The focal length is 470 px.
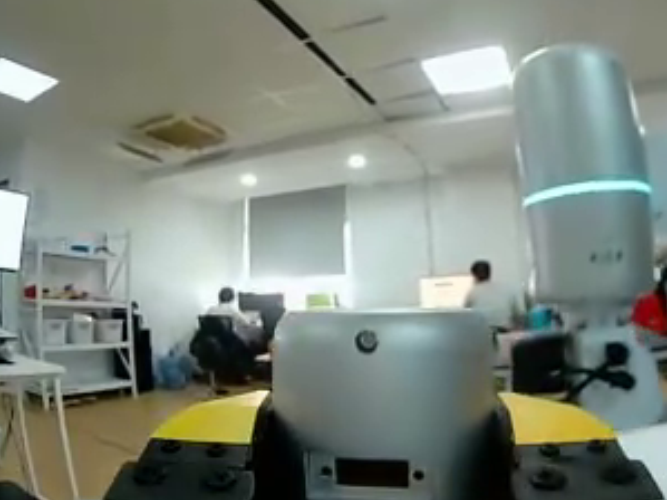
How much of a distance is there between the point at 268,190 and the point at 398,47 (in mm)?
3155

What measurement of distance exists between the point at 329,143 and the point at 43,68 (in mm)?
2745

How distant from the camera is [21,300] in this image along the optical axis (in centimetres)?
388.1

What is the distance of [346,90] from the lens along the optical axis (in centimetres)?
362.1

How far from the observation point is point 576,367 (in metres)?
0.269

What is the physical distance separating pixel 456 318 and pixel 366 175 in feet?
17.267

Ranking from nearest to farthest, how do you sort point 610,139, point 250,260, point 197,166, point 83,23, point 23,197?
point 610,139 → point 23,197 → point 83,23 → point 197,166 → point 250,260

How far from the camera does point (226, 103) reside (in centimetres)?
376.4

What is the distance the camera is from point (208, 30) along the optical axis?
2667mm

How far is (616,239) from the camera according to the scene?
26.7 cm

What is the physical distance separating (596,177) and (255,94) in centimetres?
365.7

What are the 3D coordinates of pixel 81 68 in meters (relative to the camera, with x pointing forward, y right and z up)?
(2.941, -1.902, 1.258)

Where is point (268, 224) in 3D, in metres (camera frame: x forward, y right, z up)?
(5.704, -0.787, 0.301)

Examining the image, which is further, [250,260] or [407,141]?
[250,260]

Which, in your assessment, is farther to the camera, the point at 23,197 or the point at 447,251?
the point at 447,251

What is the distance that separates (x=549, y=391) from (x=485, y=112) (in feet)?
13.029

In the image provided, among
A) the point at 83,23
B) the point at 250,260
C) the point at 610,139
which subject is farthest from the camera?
the point at 250,260

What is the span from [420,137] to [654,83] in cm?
228.4

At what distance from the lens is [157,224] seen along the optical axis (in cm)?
543.0

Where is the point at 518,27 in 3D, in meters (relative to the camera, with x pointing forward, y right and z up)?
(2.660, 1.190, 1.440)

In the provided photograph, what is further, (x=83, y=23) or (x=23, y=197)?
(x=83, y=23)

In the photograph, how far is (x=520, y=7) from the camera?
95.87 inches

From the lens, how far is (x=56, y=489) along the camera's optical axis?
6.381 feet
